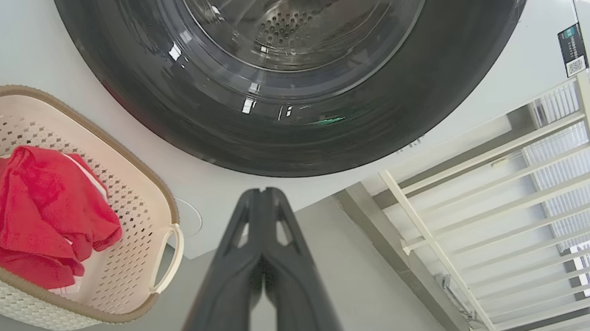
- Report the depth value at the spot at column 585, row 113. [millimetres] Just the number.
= 1432
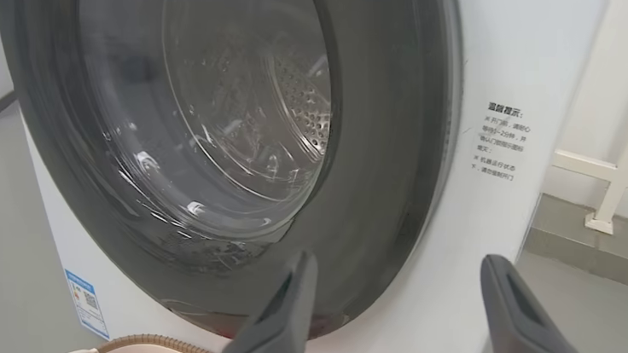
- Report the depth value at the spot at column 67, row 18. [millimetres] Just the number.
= 438
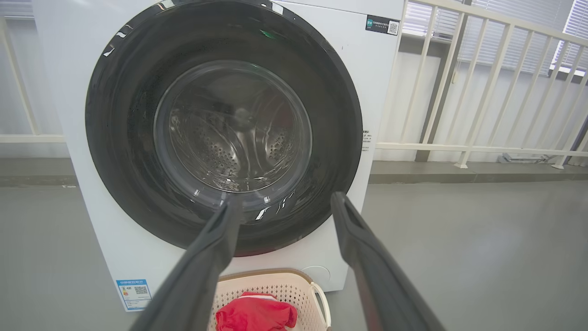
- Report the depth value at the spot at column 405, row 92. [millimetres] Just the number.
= 1420
